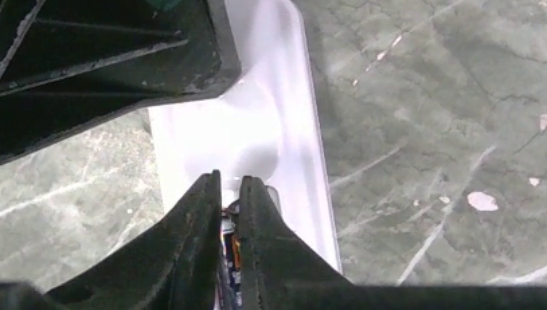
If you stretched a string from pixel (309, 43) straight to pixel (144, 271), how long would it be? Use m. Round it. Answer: 0.11 meters
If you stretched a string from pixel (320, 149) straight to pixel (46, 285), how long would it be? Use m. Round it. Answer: 0.11 meters
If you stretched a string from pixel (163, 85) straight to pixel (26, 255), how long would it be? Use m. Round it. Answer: 0.10 meters
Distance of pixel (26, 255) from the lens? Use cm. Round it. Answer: 20 centimeters
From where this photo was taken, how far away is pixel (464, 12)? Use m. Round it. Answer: 0.17 meters
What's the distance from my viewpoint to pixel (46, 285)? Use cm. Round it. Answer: 20 centimeters
